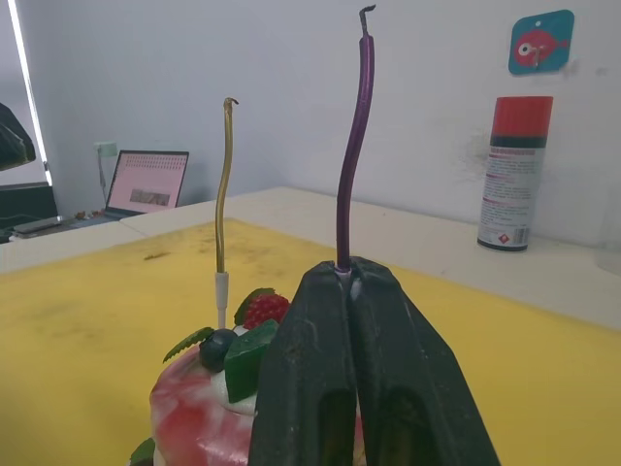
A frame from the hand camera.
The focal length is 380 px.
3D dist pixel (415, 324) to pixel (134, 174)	1.284 m
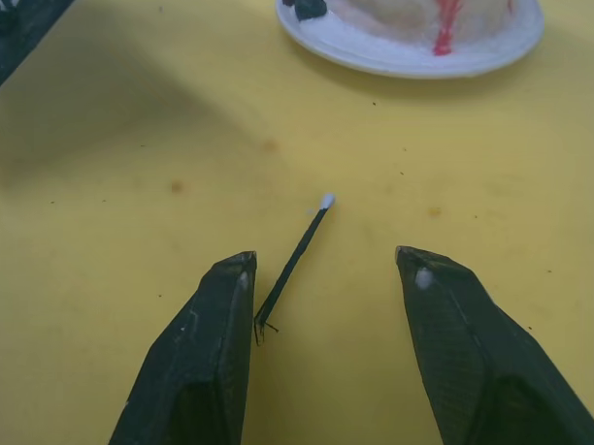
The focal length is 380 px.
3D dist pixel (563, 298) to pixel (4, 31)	0.168 m
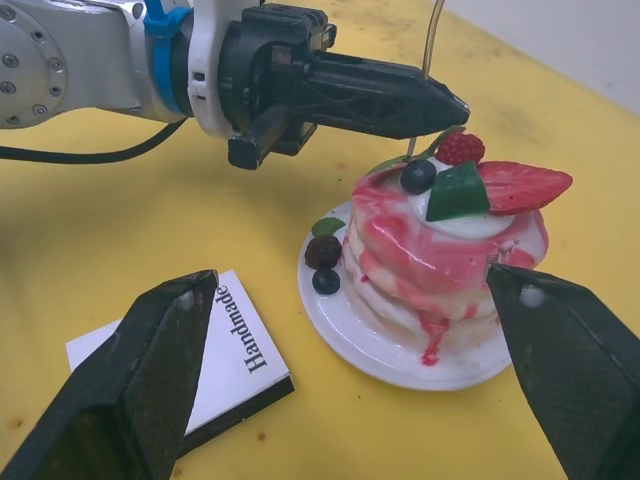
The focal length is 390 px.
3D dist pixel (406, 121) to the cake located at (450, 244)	0.061 m
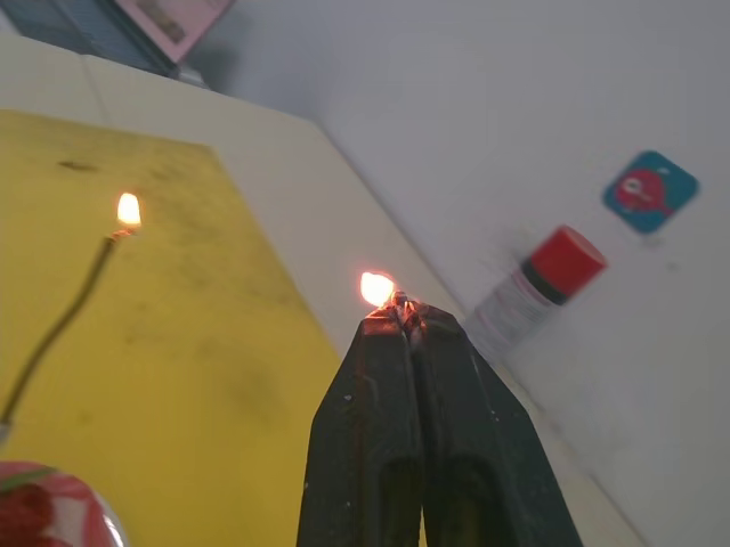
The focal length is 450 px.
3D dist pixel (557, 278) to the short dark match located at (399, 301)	0.383 m
